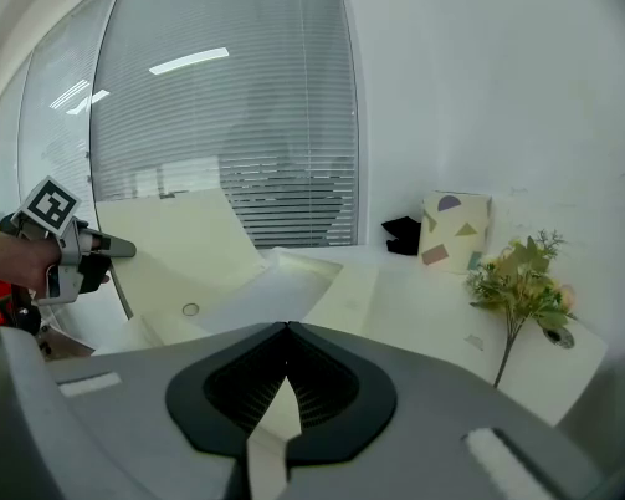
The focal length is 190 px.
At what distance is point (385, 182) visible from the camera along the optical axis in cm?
55.1

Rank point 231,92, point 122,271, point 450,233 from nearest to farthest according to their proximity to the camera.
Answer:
point 122,271
point 450,233
point 231,92

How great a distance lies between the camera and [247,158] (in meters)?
0.530

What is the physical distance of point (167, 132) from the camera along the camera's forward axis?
0.461 metres

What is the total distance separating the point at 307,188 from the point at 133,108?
2.461 ft

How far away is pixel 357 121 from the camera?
0.499m

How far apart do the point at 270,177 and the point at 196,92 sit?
15.85 inches

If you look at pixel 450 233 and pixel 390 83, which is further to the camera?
pixel 390 83

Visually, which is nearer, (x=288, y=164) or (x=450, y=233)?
(x=450, y=233)

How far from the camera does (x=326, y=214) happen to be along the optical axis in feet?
1.998

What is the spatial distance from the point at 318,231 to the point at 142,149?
72.6 cm

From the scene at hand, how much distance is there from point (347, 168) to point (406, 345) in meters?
0.510

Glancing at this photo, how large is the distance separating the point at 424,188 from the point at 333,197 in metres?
0.307

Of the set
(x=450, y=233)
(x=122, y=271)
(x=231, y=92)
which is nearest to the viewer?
(x=122, y=271)

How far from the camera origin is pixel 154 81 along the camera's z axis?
1.239ft

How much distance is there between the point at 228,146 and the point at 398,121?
1.808 ft

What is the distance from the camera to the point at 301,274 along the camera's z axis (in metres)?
0.412

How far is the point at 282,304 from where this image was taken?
0.324 meters

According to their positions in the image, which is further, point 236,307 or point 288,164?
point 288,164

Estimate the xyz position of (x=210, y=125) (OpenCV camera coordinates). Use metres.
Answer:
(-0.326, -0.406, 0.478)

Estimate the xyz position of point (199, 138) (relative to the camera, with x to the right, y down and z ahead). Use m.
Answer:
(-0.369, -0.366, 0.488)

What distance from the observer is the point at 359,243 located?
618mm

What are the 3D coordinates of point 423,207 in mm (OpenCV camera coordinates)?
(294, -108, 458)
